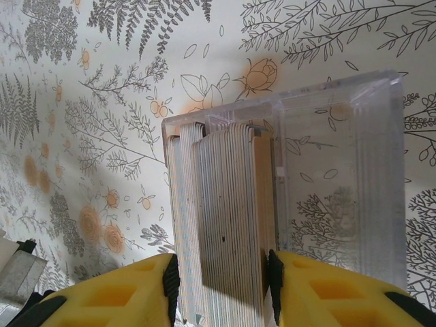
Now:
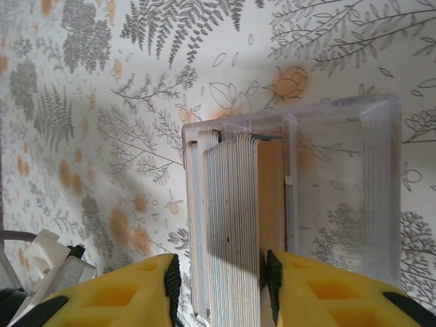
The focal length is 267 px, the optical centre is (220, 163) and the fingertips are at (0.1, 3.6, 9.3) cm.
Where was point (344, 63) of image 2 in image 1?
[312, 55]
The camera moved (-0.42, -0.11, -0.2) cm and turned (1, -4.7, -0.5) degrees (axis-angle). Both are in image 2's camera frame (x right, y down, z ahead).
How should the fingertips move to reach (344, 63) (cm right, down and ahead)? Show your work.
Same point in image 1: (312, 55)
Lens distortion: small
Corrected for the turn = (312, 55) rotated by (-1, 4.7, 0.5) degrees = (337, 58)
Disparity in x = 337 − 344 = -7 px, too small to triangulate
Depth ≈ 13.0 cm
Right of the camera = (x − centre x) × depth ÷ focal length = (344 − 220) × 13.0 ÷ 267 = 6.0 cm
Down from the camera = (y − centre y) × depth ÷ focal length = (63 − 163) × 13.0 ÷ 267 = -4.9 cm
From the fingertips = (right, down, depth) − fingertips = (6.0, -4.9, 13.0) − (0.1, 3.6, 9.3) = (5.9, -8.5, 3.7) cm
Between the fingers? no
